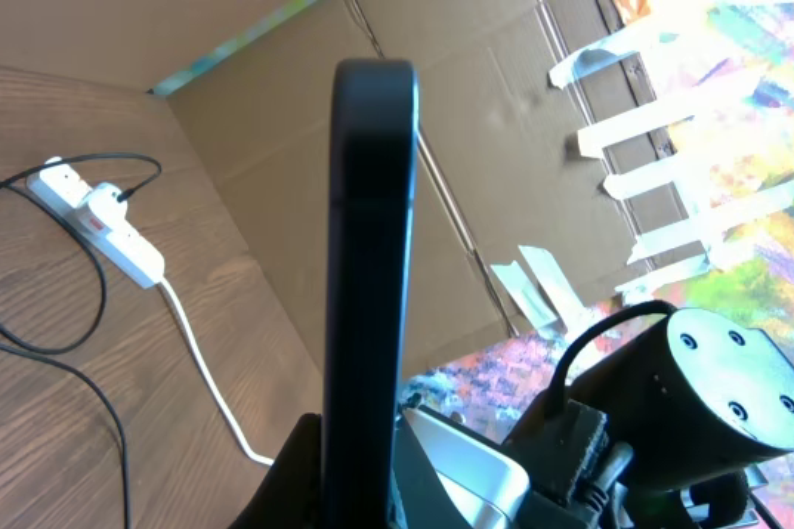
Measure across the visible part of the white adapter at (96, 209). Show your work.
Actual size ≈ 19.1 cm
Edge pixels: (49, 169), (163, 266)
Size in pixels = sqrt((163 - 49)^2 + (266 - 169)^2) = 150 px
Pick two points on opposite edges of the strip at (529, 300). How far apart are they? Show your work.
Actual size ≈ 16.2 cm
Edge pixels: (504, 265), (546, 324)
Size in pixels = sqrt((546 - 504)^2 + (324 - 265)^2) = 72 px
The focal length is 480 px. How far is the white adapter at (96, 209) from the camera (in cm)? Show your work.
Distance from the camera = focal length * actual size / size in pixels = 480 * 19.1 / 150 = 61.1 cm
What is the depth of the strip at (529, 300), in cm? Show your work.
Distance from the camera = focal length * actual size / size in pixels = 480 * 16.2 / 72 = 108.0 cm
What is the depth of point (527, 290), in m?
1.029
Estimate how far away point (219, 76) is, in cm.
100.4
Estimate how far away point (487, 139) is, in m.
0.964
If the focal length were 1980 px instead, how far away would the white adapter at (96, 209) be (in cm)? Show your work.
Distance from the camera = focal length * actual size / size in pixels = 1980 * 19.1 / 150 = 252.1 cm
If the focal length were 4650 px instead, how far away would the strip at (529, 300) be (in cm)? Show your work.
Distance from the camera = focal length * actual size / size in pixels = 4650 * 16.2 / 72 = 1046.2 cm
